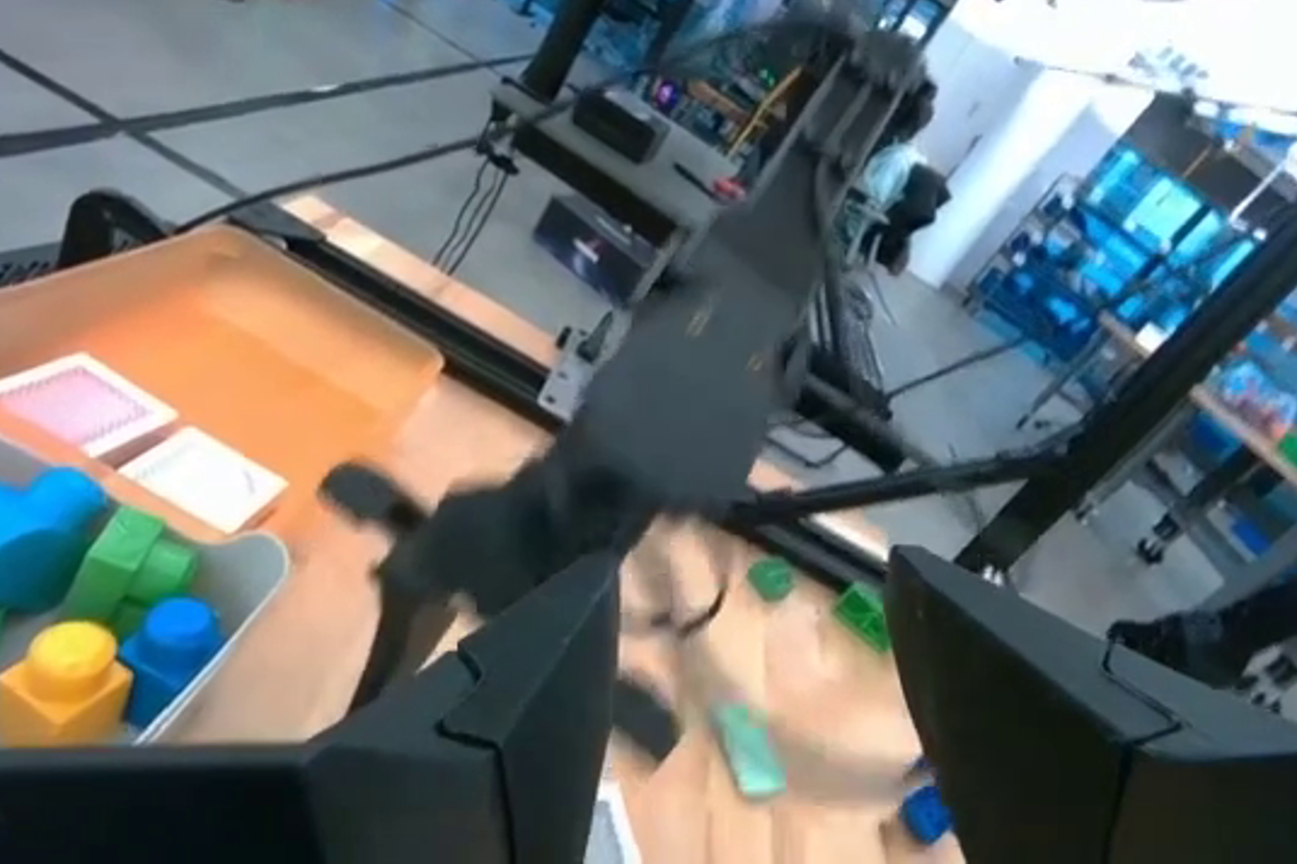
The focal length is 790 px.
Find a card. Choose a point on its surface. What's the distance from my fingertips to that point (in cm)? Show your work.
Where the fingertips would meet: at (749, 573), depth: about 11.0 cm
Card: at (194, 473), depth: about 43.2 cm
Forward = object depth - fingertip depth = 43.2 - 11.0 = 32.2 cm
Right of the fingertips: about -27.8 cm
Down from the fingertips: about 0.1 cm
Distance = sqrt(forward^2 + right^2 + down^2) = sqrt(32.2^2 + (-27.8)^2 + 0.1^2) = 42.5 cm
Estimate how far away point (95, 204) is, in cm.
55.5
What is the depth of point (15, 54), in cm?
229.2
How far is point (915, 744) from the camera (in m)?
0.65
